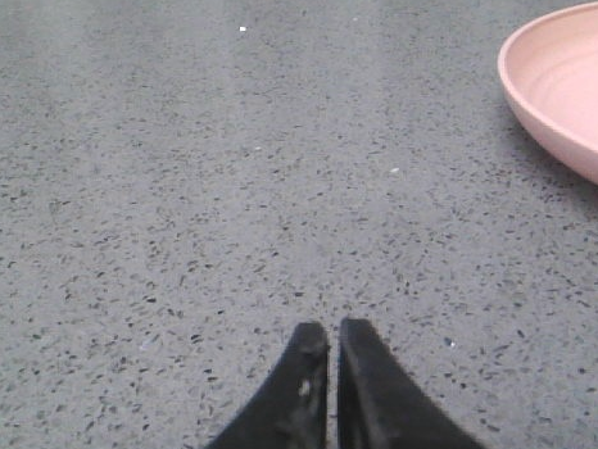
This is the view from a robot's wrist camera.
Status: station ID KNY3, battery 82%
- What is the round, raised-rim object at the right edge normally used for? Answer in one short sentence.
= It is normally used for holding or serving food.
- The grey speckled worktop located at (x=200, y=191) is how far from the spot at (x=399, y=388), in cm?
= 17.9
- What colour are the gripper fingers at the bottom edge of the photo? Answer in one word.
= Black
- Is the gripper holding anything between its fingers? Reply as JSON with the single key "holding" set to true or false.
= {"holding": false}
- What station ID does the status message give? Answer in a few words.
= Station ID KNY3
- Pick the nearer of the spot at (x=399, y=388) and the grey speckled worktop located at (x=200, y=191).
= spot at (x=399, y=388)
